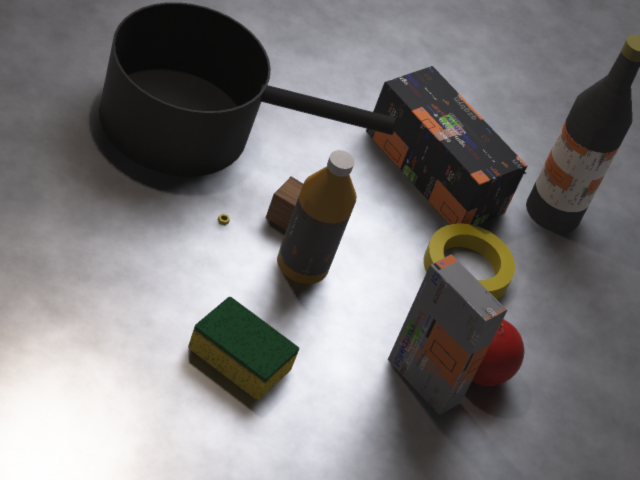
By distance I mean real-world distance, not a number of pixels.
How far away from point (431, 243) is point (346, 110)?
0.199 metres

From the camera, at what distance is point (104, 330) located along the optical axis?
2.150 m

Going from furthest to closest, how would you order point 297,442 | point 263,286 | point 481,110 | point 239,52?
point 481,110
point 239,52
point 263,286
point 297,442

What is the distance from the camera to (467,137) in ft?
7.865

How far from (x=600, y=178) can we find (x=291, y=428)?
560 mm

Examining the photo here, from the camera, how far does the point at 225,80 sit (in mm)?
2457

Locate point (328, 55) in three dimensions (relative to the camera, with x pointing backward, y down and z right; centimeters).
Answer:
(-258.0, -25.3, 1.2)

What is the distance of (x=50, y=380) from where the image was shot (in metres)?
2.082

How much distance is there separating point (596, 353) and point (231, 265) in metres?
0.466

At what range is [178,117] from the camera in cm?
227.2

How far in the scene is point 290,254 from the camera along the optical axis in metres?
2.257

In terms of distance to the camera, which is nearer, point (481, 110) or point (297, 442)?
point (297, 442)

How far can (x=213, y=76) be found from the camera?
246.6 cm

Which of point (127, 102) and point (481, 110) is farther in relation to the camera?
point (481, 110)

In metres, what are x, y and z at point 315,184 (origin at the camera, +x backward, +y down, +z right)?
(-2.190, -0.065, -0.005)

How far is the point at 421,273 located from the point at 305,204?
218 millimetres

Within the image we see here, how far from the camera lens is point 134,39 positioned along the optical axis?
2399 millimetres
